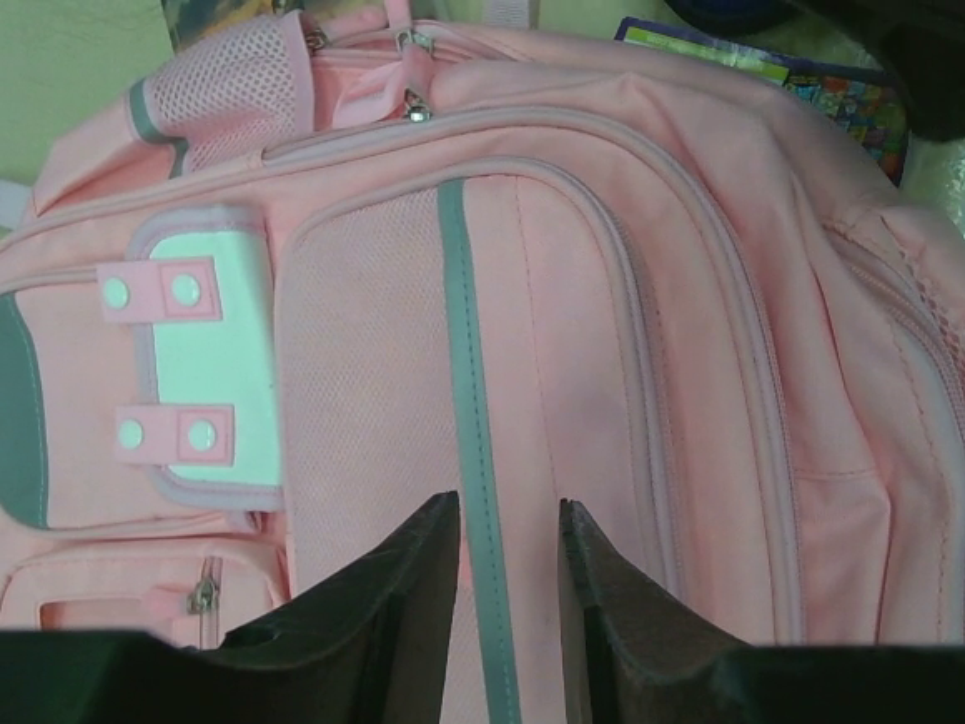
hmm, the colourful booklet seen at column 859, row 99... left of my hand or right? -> right
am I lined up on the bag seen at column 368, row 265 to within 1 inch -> No
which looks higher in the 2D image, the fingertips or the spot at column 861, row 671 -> The fingertips
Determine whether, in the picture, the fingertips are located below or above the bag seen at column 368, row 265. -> Below
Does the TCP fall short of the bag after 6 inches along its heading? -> No
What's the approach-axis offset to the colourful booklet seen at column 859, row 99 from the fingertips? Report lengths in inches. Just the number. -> 6.3
